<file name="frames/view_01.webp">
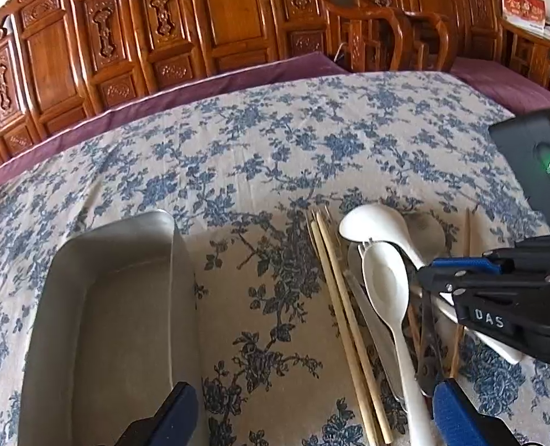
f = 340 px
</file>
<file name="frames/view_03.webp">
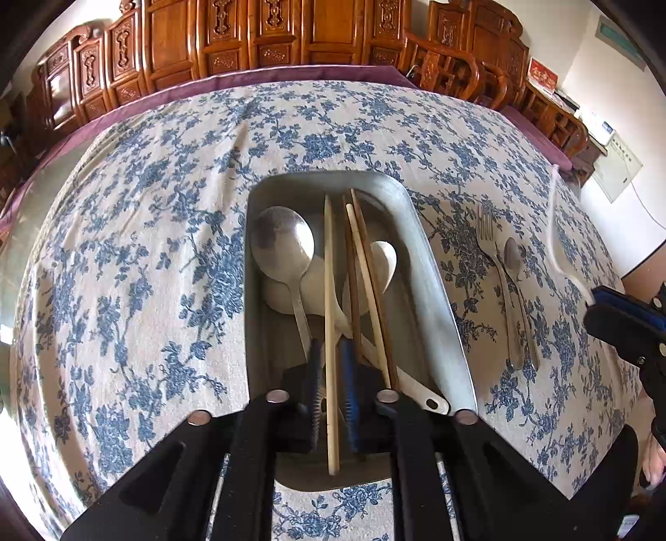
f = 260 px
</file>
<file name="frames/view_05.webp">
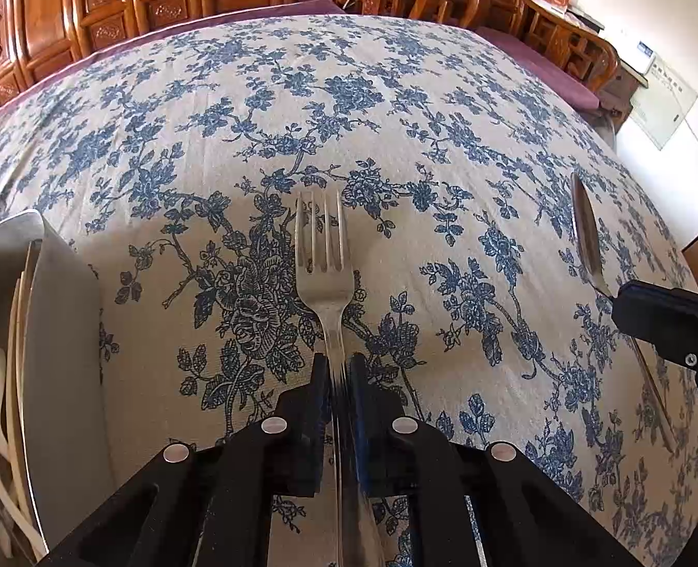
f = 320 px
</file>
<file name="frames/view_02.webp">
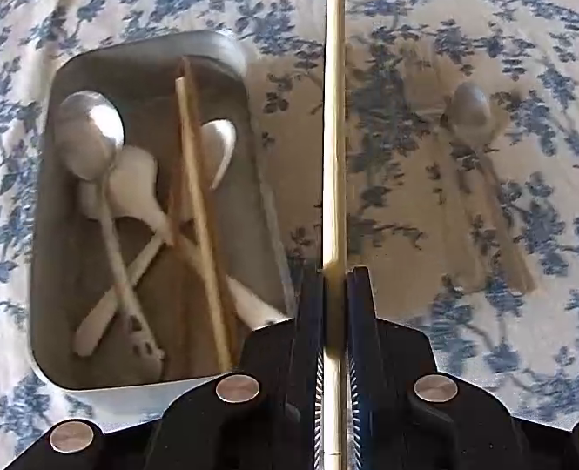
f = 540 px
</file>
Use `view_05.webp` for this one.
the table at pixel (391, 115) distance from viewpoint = 225 mm
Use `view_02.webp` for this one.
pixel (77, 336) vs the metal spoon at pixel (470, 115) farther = the metal spoon at pixel (470, 115)
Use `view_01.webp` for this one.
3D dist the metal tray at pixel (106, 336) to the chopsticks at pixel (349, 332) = 193 mm
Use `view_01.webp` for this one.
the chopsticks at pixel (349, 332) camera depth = 215 mm
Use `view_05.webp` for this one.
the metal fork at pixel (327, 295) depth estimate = 144 mm
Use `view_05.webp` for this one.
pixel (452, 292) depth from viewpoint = 155 mm
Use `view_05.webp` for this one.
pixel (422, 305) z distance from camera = 149 mm
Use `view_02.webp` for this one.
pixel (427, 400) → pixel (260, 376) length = 29 mm
